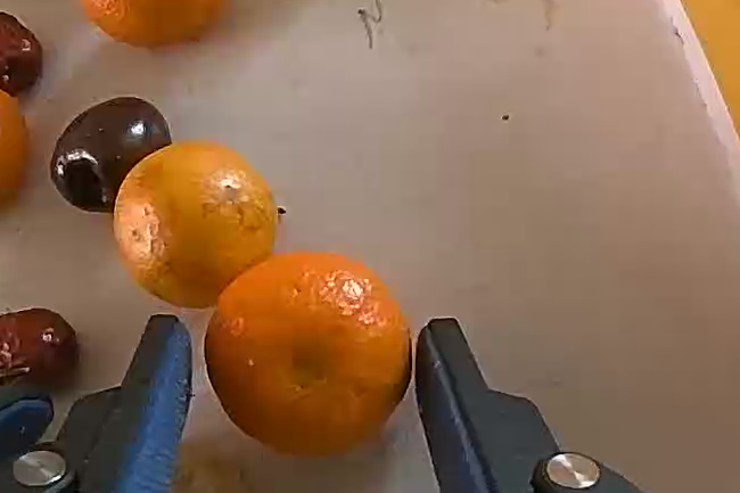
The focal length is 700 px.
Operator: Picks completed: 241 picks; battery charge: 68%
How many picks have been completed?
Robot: A total of 241 picks have been completed.
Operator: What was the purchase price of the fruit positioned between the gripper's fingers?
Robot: The purchase price cannot be determined from the photo.
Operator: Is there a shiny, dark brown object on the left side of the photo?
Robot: Yes, a shiny, dark brown object is visible on the left side.
Operator: need width of the orange located at (310, 360)
Use a full sentence.
Robot: Side to side, the width of the orange located at (310, 360) is about 4 centimetres.
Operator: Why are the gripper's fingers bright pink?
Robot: The gripper's fingers are not bright pink; they are dark grey and blue.
